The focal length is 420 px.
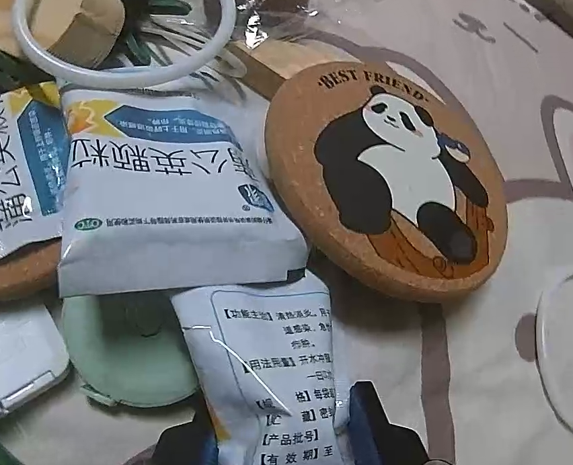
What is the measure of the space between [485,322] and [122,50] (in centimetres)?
17.5

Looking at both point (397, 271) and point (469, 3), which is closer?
point (397, 271)

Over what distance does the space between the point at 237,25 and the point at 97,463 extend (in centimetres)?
15.6

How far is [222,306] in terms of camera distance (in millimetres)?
99

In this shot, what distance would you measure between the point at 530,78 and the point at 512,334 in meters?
0.187

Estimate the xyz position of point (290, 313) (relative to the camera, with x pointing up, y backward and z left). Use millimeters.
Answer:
(-21, -106, -1)

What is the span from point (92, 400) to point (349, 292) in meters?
0.087

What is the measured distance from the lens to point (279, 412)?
3.27 inches

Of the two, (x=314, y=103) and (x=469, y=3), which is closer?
(x=314, y=103)

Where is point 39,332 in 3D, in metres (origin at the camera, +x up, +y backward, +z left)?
(-0.026, -0.100, 0.070)

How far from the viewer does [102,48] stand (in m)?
0.126

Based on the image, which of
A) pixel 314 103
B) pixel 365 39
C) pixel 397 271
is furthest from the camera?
pixel 365 39

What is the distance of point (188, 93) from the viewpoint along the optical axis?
130 millimetres

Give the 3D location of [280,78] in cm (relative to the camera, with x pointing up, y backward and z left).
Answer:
(5.7, -14.7, 0.2)

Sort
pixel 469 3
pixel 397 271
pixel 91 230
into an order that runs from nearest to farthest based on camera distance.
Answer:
pixel 91 230, pixel 397 271, pixel 469 3

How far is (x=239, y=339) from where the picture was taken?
9.3 centimetres

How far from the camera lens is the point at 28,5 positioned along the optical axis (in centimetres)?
10.8

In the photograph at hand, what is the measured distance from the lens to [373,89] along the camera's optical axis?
149 millimetres

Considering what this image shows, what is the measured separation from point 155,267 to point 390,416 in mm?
85

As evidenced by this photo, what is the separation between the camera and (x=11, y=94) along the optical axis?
0.112 meters

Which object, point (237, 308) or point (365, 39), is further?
point (365, 39)

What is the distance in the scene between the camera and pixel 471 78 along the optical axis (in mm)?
210

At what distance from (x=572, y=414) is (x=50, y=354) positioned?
7.72 inches
